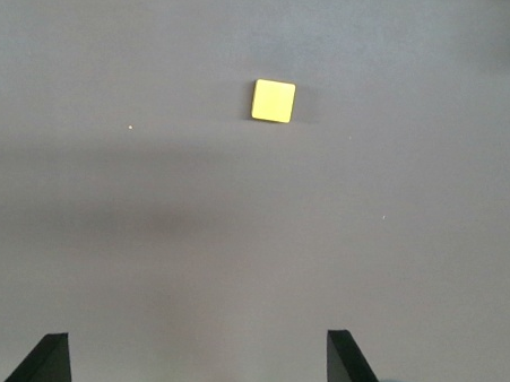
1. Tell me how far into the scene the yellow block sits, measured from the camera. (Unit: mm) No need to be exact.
~564 mm.
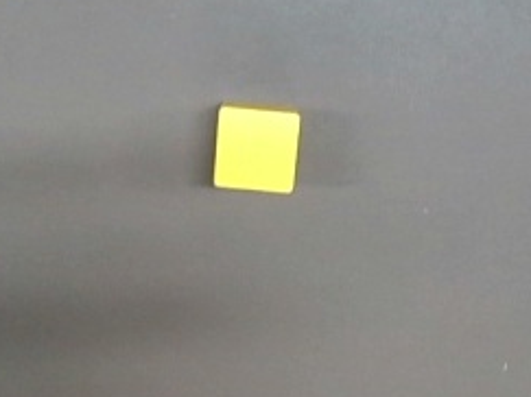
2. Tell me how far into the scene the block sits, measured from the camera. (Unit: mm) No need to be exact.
~517 mm.
